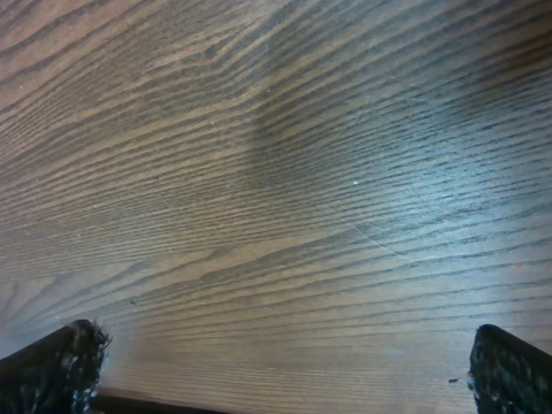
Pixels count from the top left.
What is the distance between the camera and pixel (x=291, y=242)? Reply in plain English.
18.5 cm from the camera.
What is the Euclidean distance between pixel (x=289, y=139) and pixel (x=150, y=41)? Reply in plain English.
I'd say 6.4 cm.
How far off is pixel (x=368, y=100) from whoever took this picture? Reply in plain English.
That's 12.7 cm.
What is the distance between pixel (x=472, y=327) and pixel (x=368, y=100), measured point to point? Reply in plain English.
About 12.6 cm.
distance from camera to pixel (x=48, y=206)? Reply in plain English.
That's 24.4 cm.
